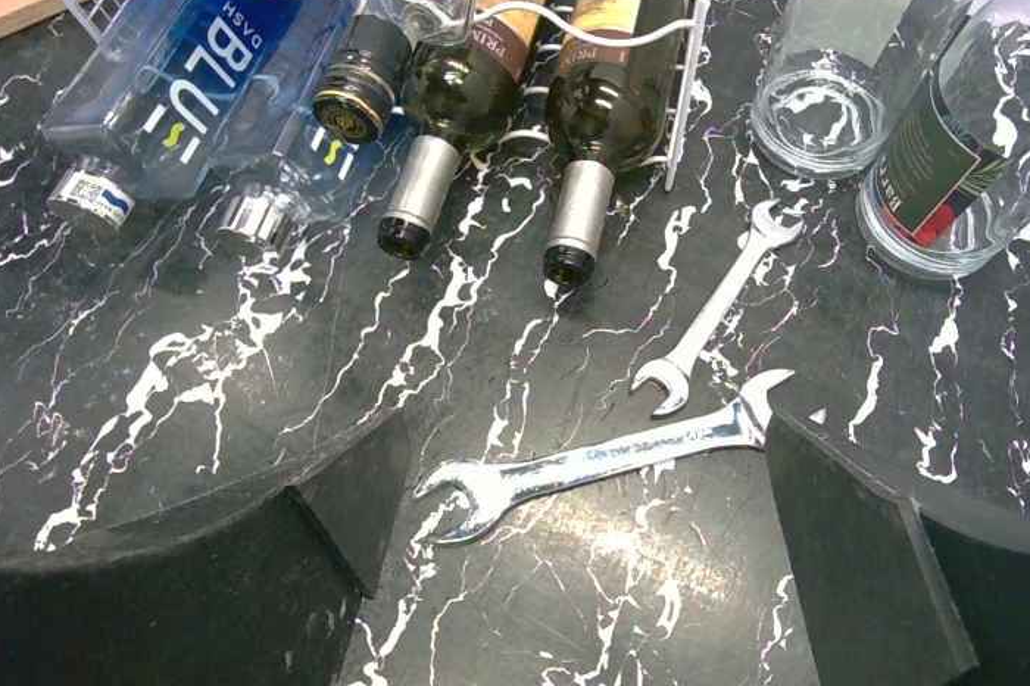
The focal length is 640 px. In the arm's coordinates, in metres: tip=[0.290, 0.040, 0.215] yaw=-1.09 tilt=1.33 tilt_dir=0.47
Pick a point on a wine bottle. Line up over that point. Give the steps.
Wine bottle: pixel (462, 90)
Spot straight below the gripper: (573, 549)
Gap right in the picture ~ -0.066 m
Gap up in the picture ~ 0.244 m
Picture right, in the arm's axes = (cos(yaw), sin(yaw)) = (cos(-1.09), sin(-1.09)) = (0.462, -0.887)
Picture up, in the arm's axes = (-sin(yaw), cos(yaw)) = (0.887, 0.462)
Move = gap right * picture right + gap up * picture up = -0.066 * (0.462, -0.887) + 0.244 * (0.887, 0.462) = (0.186, 0.171) m
Target = tip + move = (0.290, 0.040) + (0.186, 0.171) = (0.476, 0.211) m
Distance to move = sqrt(0.186**2 + 0.171**2) = 0.253 m
Lined up already (within 0.02 m)? 0.253 >= 0.02, so no
